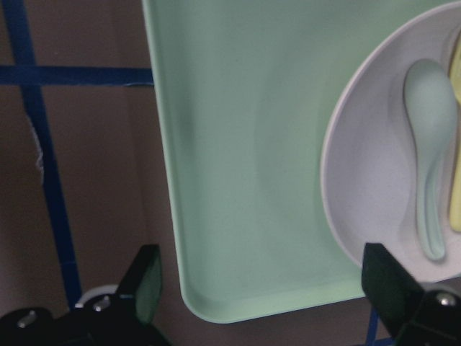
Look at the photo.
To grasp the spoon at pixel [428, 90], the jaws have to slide right.
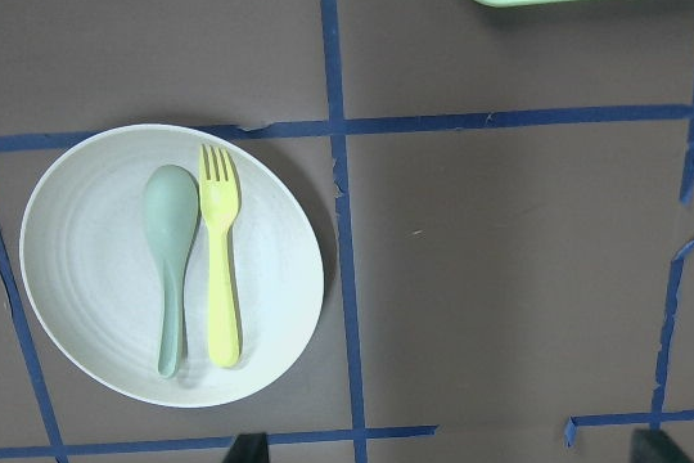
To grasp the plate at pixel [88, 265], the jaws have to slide left.
